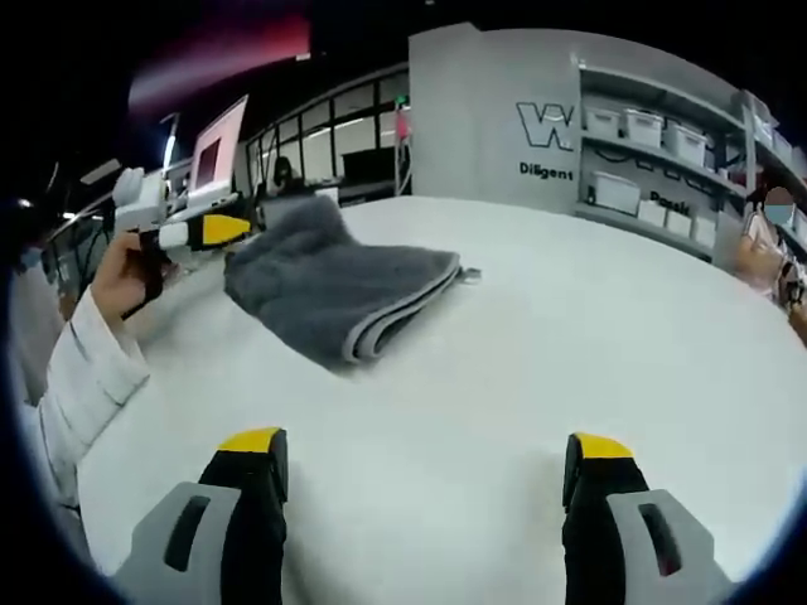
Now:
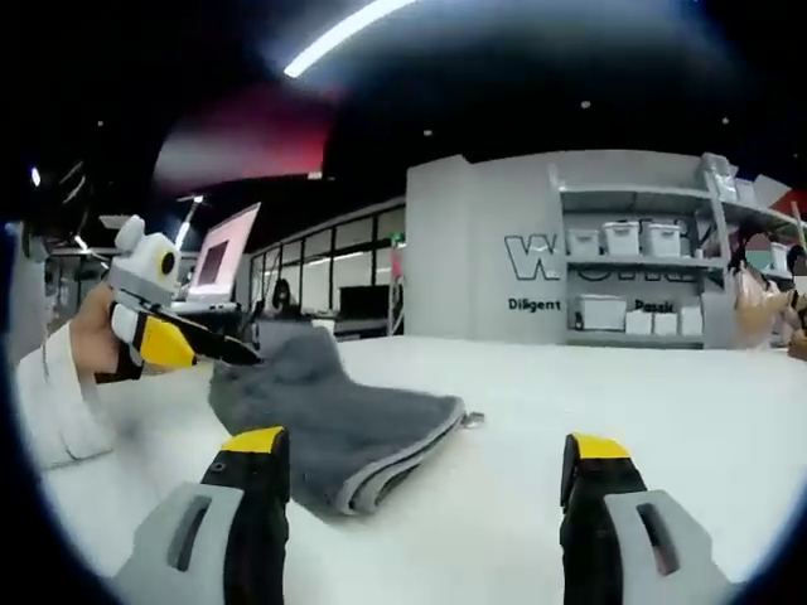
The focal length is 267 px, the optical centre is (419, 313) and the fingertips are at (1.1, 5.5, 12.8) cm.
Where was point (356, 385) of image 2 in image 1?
[360, 246]
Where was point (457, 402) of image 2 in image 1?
[453, 257]
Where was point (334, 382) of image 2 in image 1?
[339, 246]
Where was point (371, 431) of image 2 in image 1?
[371, 286]
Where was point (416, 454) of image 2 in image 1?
[412, 303]
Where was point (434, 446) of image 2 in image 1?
[430, 297]
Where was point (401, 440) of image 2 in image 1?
[398, 292]
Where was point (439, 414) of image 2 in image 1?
[434, 267]
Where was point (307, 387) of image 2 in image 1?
[313, 255]
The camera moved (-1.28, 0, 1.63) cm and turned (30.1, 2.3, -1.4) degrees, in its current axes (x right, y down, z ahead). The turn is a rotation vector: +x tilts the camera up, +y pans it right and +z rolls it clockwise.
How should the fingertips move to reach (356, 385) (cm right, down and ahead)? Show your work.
Match in image 1: (360, 246)
Lens distortion: small
Without the rotation = (360, 246) rotated by (-30.1, -2.3, 1.4) degrees = (348, 388)
Parallax in x = 348 - 356 = -8 px, too small to triangulate
Estimated depth ≈ 32.7 cm
Right of the camera ≈ -8.0 cm
Down from the camera ≈ 9.2 cm
From the fingertips = (right, down, depth) - fingertips = (-8.0, 9.2, 32.7) - (1.1, 5.5, 12.8) = (-9.1, 3.7, 19.9) cm
Is that point where the fingertips would close? no
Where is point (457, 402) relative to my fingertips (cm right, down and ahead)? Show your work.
Match in image 1: (453, 257)
Lens distortion: small
Without the rotation = (453, 257) rotated by (-30.1, -2.3, 1.4) degrees = (442, 402)
Parallax in x = 442 - 457 = -15 px
Pixels from centre = 442 - 419 = 23 px
Depth = (focal length · move right - pixels from centre · move ahead) / parallax = (267 · (-1.28) - 23 · 1.63) / (-15) = (-341.76 - 37.49) / (-15) = -379.25 / (-15) = 25.3 cm
Right of the camera ≈ 3.8 cm
Down from the camera ≈ 8.8 cm
From the fingertips = (right, down, depth) - fingertips = (3.8, 8.8, 25.3) - (1.1, 5.5, 12.8) = (2.7, 3.3, 12.5) cm
Is that point where the fingertips would close? no
